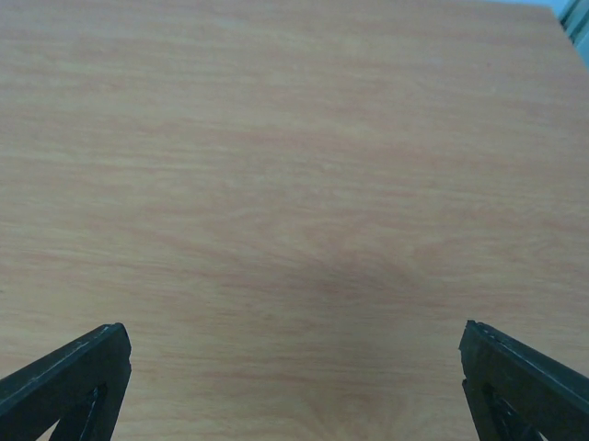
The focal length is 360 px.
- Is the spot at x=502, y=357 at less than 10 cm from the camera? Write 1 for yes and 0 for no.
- 1
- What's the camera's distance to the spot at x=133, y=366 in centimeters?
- about 19.8 cm
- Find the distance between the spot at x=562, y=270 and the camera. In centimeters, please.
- about 24.6 cm
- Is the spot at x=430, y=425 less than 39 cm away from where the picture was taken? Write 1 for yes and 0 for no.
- 1
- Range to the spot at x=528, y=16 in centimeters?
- about 43.9 cm
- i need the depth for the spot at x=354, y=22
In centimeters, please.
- about 40.7 cm
